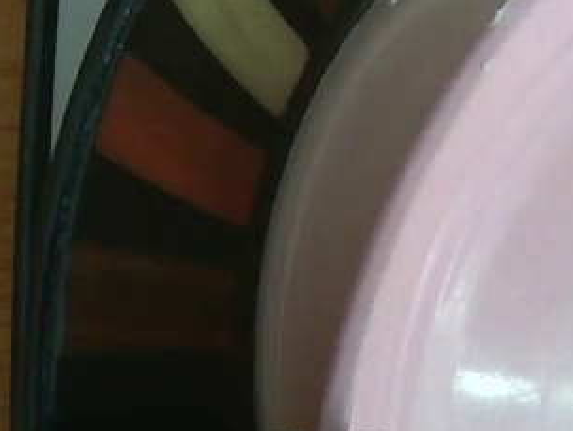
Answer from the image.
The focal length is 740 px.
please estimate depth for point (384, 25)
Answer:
110 mm
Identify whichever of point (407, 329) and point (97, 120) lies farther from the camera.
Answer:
Point (407, 329)
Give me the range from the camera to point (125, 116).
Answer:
79 mm
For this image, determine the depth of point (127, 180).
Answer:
80 mm
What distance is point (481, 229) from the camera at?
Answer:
110 mm
